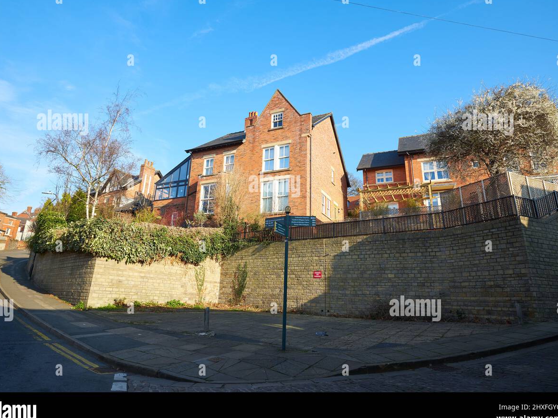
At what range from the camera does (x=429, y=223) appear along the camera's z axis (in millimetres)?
14201

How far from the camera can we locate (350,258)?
15.8 meters

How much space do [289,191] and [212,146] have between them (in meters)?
9.60

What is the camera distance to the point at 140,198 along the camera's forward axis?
38.1 meters

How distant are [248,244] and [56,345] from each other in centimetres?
1221

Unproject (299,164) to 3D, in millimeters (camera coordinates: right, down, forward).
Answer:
(1519, -3448, 23392)

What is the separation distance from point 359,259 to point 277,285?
517 centimetres

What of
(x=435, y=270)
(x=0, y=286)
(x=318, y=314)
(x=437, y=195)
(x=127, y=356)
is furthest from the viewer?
(x=437, y=195)

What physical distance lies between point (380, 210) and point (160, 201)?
22.6 metres

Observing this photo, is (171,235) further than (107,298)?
Yes

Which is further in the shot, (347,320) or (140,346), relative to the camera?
(347,320)

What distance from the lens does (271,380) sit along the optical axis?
19.2 feet

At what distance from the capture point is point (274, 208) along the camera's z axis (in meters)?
23.4

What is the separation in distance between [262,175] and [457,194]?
47.5ft

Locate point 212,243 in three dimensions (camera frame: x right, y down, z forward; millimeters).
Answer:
(-4386, 2239, 19936)

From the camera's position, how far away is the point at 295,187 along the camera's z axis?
2304cm

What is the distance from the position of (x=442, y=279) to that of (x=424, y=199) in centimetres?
1476

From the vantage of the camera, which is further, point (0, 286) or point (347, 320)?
point (0, 286)

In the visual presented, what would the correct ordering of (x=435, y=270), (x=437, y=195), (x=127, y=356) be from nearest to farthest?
(x=127, y=356)
(x=435, y=270)
(x=437, y=195)

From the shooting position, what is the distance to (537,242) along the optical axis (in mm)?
11638

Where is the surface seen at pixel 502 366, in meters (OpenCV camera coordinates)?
(4.75, 3.36, 6.60)

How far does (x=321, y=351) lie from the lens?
26.3 feet

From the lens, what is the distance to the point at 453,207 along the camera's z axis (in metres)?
13.8
